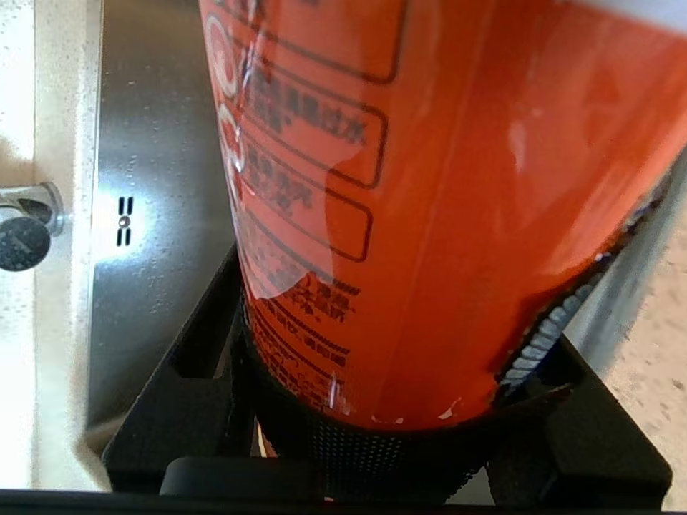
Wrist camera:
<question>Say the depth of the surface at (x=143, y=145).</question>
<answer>0.421 metres</answer>
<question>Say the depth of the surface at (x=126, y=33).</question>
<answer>0.381 metres</answer>
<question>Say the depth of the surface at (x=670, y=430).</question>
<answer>0.165 metres</answer>
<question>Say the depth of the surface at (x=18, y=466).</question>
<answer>0.547 metres</answer>
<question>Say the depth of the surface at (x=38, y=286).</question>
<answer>0.478 metres</answer>
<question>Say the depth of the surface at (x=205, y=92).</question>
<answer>0.450 metres</answer>
